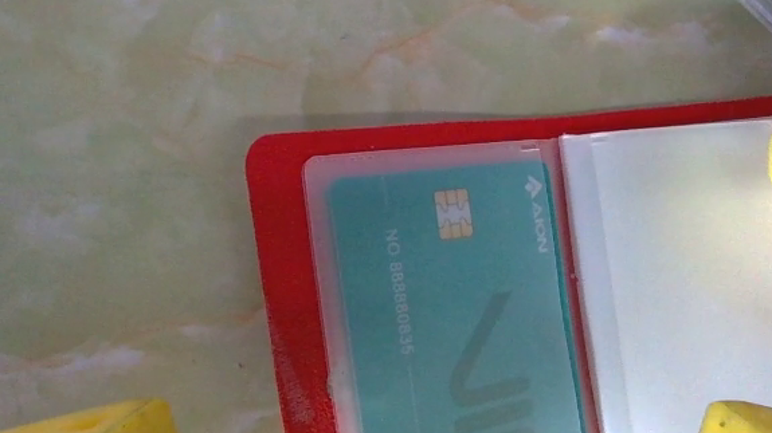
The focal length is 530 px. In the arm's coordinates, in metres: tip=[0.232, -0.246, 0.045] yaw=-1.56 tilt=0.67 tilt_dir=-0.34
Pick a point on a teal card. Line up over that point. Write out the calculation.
Teal card: at (451, 264)
Going straight down, the gripper lands at: (410, 376)
Gap right in the picture ≈ 0.009 m
Gap up in the picture ≈ 0.025 m
Picture right, in the arm's axes = (cos(yaw), sin(yaw)) = (cos(-1.56), sin(-1.56)) = (0.011, -1.000)
Picture up, in the arm's axes = (-sin(yaw), cos(yaw)) = (1.000, 0.011)
Move = gap right × picture right + gap up × picture up = 0.009 × (0.011, -1.000) + 0.025 × (1.000, 0.011) = (0.025, -0.009) m
Target = tip + move = (0.232, -0.246) + (0.025, -0.009) = (0.257, -0.255) m
Length of the move = √(0.025² + (-0.009)²) = 0.027 m
Lined up before the move (within 0.02 m)? 0.027 ≥ 0.02, so no
